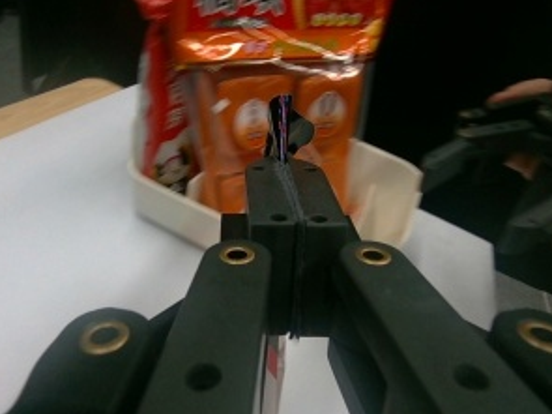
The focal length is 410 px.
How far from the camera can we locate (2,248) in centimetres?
29.5

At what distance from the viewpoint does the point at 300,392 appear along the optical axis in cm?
28.0

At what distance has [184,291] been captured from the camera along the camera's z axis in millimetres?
315

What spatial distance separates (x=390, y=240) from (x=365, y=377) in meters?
0.278

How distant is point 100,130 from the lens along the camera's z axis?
45.0 cm

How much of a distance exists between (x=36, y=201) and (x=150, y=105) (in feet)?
0.466

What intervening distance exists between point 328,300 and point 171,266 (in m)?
0.263

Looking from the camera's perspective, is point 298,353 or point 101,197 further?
point 101,197

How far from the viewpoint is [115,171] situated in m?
0.402

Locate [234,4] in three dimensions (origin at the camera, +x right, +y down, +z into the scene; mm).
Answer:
(-28, -137, 273)

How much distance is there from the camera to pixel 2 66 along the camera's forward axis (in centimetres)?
176.0

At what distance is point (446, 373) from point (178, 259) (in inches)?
12.06

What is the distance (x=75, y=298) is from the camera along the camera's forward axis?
0.282 m

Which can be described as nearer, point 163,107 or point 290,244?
point 290,244

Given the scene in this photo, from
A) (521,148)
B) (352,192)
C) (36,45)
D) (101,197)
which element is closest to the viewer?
(521,148)

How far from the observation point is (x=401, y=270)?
7.3 cm

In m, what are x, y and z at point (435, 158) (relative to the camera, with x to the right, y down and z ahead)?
(0.100, -0.031, 0.261)

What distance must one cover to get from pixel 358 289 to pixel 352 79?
0.980 ft

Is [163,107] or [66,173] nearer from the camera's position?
[163,107]

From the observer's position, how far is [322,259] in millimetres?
85

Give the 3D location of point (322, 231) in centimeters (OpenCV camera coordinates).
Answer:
(0.9, 0.5, 8.4)

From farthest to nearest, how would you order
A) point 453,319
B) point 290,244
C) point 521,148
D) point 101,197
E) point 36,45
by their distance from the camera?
point 36,45 > point 101,197 > point 521,148 > point 290,244 > point 453,319
